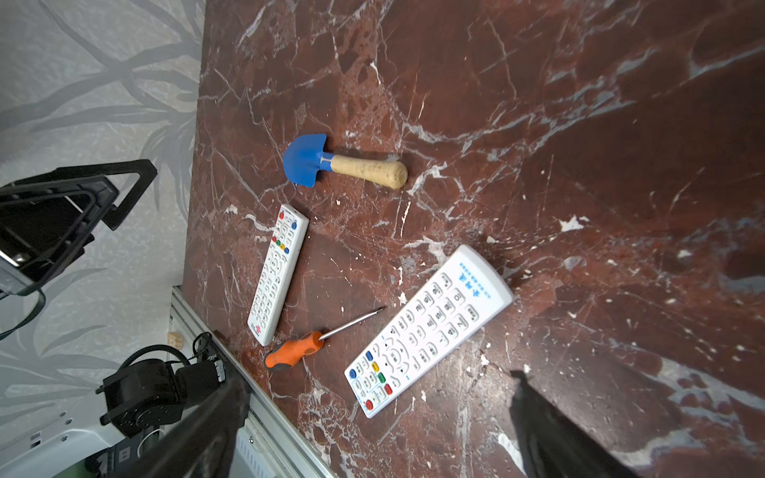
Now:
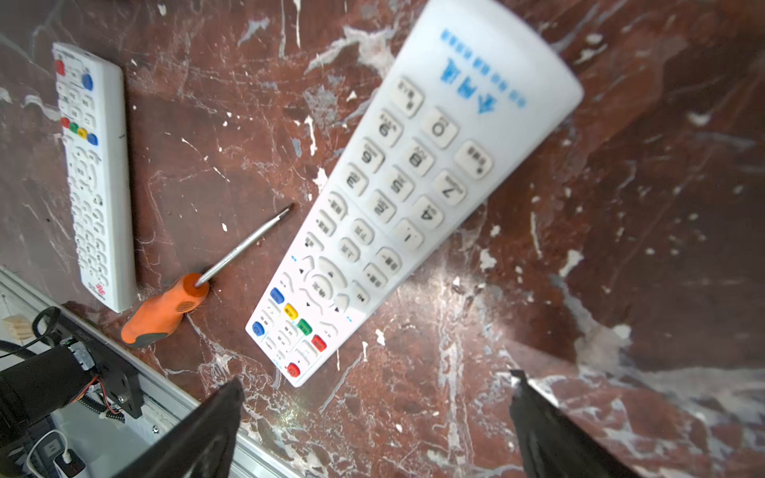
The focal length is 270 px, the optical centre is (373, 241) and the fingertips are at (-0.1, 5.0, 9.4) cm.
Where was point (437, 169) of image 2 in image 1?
[455, 313]
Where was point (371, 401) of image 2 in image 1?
[413, 441]
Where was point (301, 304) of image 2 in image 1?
[382, 363]
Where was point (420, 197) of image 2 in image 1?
[448, 323]
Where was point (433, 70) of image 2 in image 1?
[456, 275]
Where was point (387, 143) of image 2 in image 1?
[435, 296]
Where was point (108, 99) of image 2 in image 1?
[300, 234]
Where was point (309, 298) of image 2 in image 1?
[387, 361]
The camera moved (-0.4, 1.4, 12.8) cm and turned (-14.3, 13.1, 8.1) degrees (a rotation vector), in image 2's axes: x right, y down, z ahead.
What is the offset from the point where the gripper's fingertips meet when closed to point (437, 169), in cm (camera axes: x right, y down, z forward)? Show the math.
Same point in image 1: (455, 313)
Lens distortion: small, but non-square pixels can throw off triangulation
Estimated depth ≈ 8.8 cm
Right of the camera = (x - centre x) * depth / focal length = (437 - 373) * 8.8 / 270 = 2.1 cm
Down from the camera = (y - centre y) * depth / focal length = (169 - 241) * 8.8 / 270 = -2.3 cm
From the fingertips = (right, down, depth) - fingertips = (2.1, -2.3, 8.8) - (-0.1, 5.0, 9.4) = (2.2, -7.3, -0.6) cm
Would the fingertips close on that exact spot? no
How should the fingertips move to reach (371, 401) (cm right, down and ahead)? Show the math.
Same point in image 1: (413, 441)
Lens distortion: small, but non-square pixels can throw off triangulation
Estimated depth ≈ 16.0 cm
Right of the camera ≈ -0.1 cm
Down from the camera ≈ 8.9 cm
From the fingertips = (right, down, depth) - fingertips = (-0.1, 8.9, 16.0) - (-0.1, 5.0, 9.4) = (0.0, 3.9, 6.6) cm
Would the fingertips close on that exact spot? no
